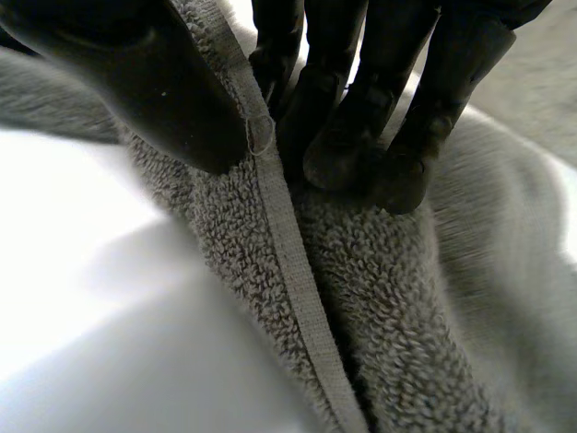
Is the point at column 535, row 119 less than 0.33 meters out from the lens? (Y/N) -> N
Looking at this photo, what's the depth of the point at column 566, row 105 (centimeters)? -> 52.2
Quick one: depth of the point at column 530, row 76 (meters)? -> 0.539
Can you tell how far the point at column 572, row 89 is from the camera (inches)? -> 20.2
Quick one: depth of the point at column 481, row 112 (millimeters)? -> 591
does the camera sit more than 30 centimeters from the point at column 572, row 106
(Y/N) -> Y
